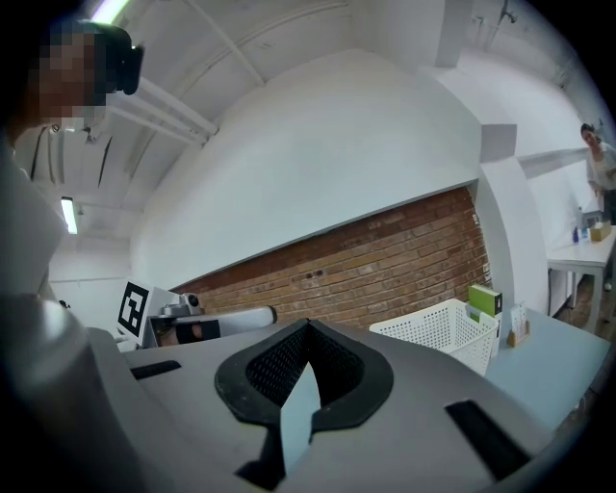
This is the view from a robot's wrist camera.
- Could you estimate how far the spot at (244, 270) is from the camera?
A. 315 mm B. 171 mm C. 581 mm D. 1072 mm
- D.
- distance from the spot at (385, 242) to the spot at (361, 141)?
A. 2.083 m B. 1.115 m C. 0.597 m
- C.
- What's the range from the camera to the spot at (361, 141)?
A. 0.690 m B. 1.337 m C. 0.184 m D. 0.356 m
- A.
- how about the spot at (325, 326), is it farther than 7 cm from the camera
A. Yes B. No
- A.
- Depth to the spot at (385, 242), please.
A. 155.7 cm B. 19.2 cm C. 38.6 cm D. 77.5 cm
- D.
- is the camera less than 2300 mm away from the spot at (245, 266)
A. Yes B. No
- A.
